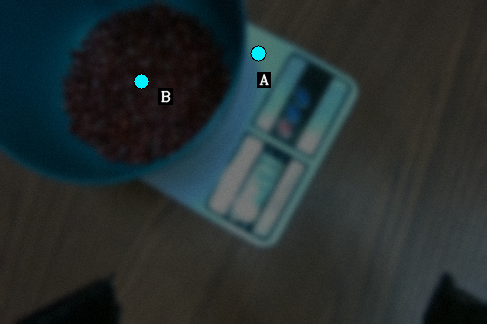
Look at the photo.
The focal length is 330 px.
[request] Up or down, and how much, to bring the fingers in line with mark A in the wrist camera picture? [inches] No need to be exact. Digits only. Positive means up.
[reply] 2
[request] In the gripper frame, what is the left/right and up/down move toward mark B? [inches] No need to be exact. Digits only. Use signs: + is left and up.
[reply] (4, 1)
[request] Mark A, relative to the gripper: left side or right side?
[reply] left
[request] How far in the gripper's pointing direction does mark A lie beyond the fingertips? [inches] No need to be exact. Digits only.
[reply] 8
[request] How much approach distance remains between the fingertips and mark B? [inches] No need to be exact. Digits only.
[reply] 6
